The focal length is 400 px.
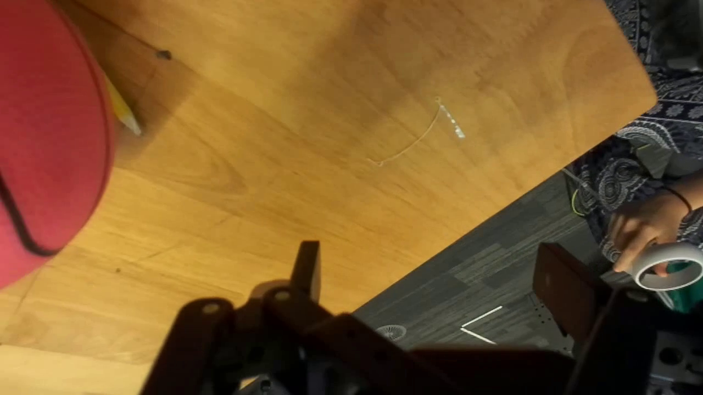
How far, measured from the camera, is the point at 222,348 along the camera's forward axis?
99 millimetres

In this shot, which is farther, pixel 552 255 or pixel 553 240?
pixel 553 240

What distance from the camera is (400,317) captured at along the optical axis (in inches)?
79.38

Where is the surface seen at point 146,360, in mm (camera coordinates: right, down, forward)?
(-186, 145, 363)

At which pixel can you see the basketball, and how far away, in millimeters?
(50, 142), 115 millimeters

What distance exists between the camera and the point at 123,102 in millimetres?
184

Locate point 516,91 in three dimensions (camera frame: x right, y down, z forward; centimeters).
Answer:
(8.8, -5.8, 21.8)

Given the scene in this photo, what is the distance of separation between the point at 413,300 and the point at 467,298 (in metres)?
0.28

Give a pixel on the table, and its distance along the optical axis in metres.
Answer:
(340, 181), 0.243 metres

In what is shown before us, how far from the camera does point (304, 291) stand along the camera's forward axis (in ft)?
0.41

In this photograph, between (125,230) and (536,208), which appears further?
(536,208)

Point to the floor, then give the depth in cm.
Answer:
(478, 274), 182.9 cm

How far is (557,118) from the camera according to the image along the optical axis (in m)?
0.23

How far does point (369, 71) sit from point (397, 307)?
1.85 m

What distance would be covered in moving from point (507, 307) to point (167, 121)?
7.055 ft

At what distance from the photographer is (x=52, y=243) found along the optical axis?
0.419 ft

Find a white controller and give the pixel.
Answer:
(673, 251)

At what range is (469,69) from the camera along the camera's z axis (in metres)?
0.20

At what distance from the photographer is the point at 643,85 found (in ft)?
0.74

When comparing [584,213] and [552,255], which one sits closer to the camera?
[552,255]

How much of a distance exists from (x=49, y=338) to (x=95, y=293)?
0.270 feet
